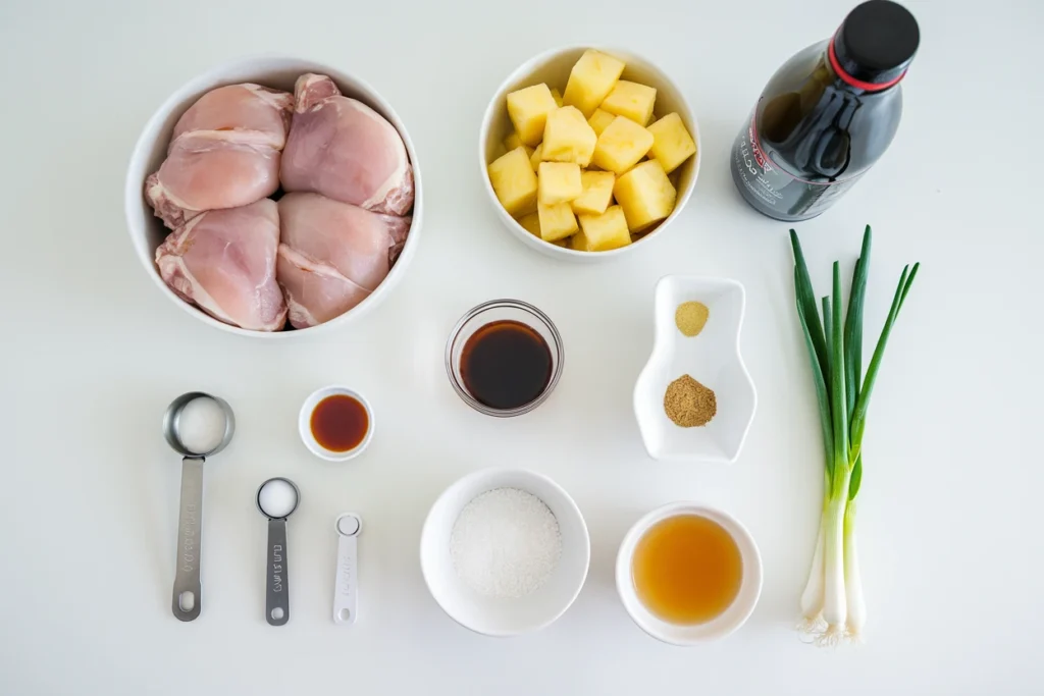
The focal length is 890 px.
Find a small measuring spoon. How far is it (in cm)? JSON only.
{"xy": [192, 483], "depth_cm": 59.3}
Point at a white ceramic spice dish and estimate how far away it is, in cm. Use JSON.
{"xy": [702, 367], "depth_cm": 60.6}
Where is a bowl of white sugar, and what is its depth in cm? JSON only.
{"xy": [505, 552], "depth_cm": 58.4}
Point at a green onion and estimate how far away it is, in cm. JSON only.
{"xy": [840, 435], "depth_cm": 58.4}
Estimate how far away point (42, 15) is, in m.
0.637
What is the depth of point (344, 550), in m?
0.592
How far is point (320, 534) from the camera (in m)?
0.603
